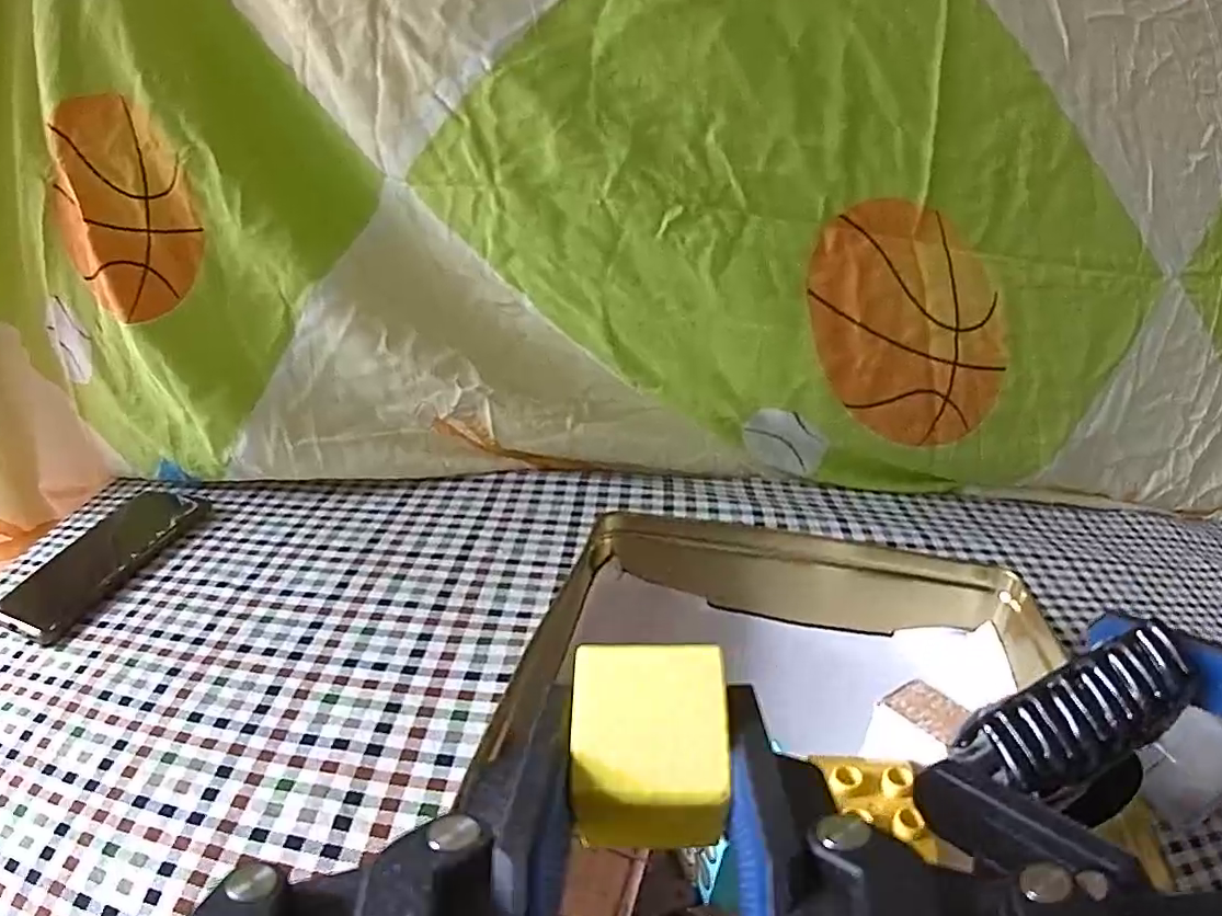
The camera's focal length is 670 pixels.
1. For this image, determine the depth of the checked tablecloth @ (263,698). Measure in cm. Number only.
23.9
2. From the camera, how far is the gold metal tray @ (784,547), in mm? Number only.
296
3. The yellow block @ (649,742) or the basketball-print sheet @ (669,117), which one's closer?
yellow block
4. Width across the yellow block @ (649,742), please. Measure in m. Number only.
0.025
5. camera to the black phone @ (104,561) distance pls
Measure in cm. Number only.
29.9
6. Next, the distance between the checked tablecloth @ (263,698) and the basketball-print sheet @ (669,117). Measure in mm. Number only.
350
